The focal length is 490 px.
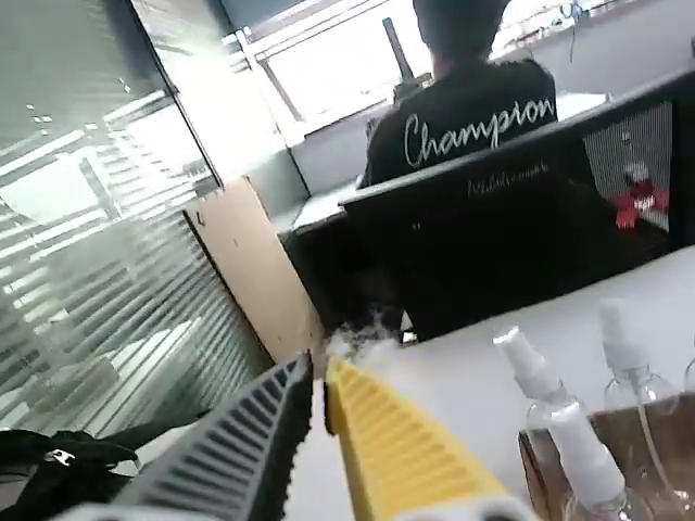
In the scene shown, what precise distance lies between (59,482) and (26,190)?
1.432 ft

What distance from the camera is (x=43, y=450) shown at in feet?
1.35

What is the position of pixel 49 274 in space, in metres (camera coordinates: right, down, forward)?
(-0.392, 0.025, 0.666)

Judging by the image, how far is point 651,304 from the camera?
53.4 cm

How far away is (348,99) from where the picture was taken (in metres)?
2.10

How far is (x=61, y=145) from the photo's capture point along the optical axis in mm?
759

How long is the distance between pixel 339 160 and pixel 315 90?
0.31 meters

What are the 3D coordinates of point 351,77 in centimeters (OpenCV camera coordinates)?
(4.7, -74.7, 207.0)

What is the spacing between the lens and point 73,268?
705mm

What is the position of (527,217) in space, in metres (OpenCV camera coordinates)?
(0.248, -0.050, 0.653)

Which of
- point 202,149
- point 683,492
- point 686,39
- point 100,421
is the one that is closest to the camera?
point 683,492

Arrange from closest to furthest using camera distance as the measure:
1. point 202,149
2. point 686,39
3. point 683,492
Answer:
point 683,492 → point 202,149 → point 686,39

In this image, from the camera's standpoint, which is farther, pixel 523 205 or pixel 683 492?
pixel 523 205

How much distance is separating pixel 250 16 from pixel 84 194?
4.872 ft

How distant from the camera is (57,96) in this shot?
78.0 centimetres

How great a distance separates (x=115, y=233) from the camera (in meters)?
0.81

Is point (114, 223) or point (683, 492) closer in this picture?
point (683, 492)

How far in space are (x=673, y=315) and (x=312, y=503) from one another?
0.41m

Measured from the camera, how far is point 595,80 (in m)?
1.99

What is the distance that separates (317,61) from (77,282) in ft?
5.27

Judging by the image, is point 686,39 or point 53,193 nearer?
point 53,193

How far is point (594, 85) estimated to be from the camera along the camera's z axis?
2002 mm

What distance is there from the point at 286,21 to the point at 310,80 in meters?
0.24
